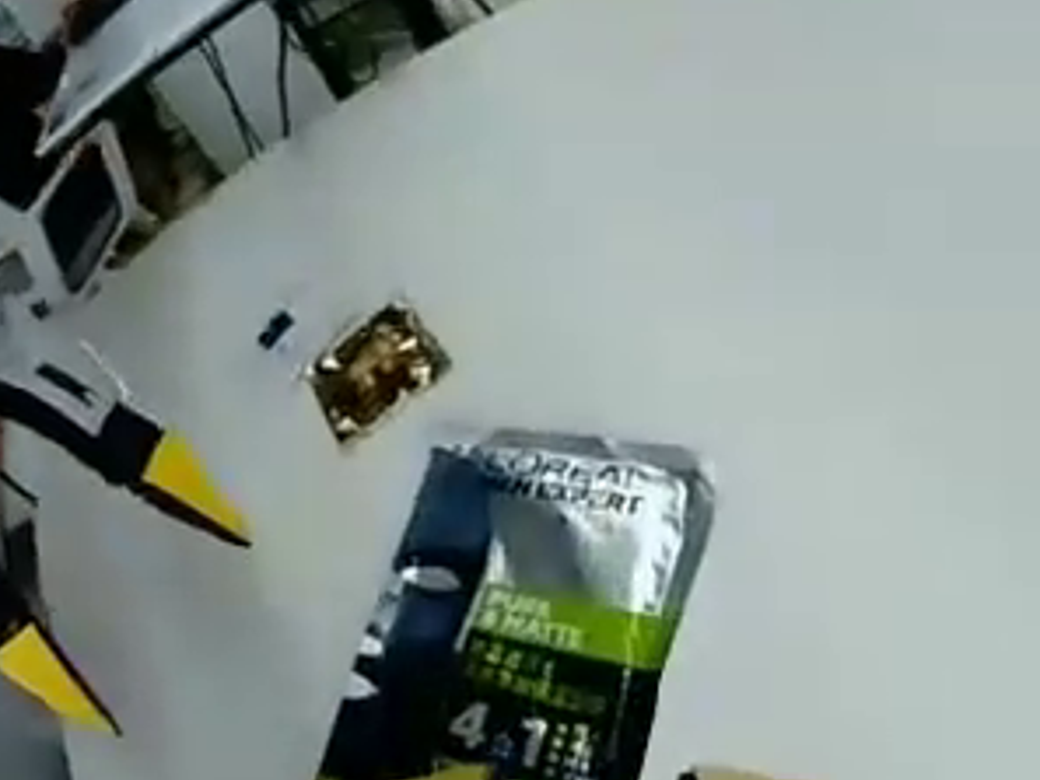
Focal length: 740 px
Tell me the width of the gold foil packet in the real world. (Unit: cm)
6.3 cm

